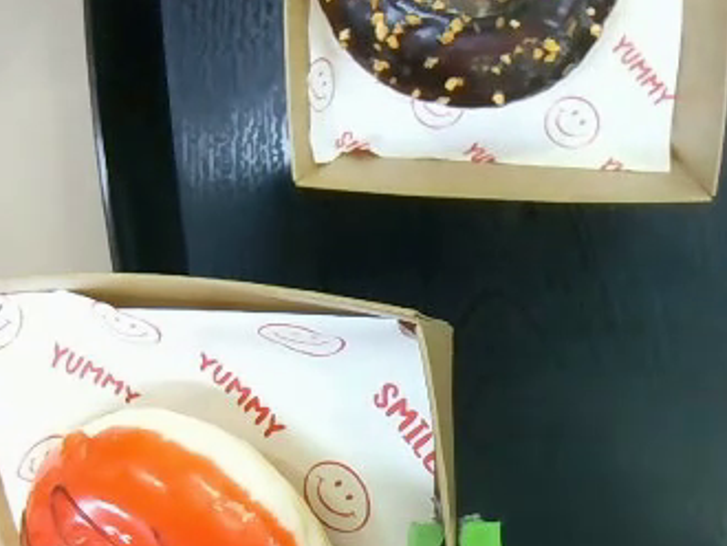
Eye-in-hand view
Between pixel (x=100, y=516) and pixel (x=454, y=157), what's closest to the camera? pixel (x=100, y=516)
Is it the case that pixel (x=71, y=260) is closer to the camera than pixel (x=631, y=247)? nope
Does pixel (x=527, y=225) sit beyond the 630 millimetres mark from the camera? nope
What's the camera's distance to pixel (x=269, y=78)? Roughly is fine. Write numbers in words. two hundred seventy-eight millimetres
Pixel (x=329, y=34) is how far from the camera? Roughly is fine. Write numbers in words. two hundred forty-five millimetres
Give me the direct distance from pixel (x=100, y=516) to pixel (x=71, y=260). Roughly is fine. Write numbers in words. one hundred ninety-seven millimetres
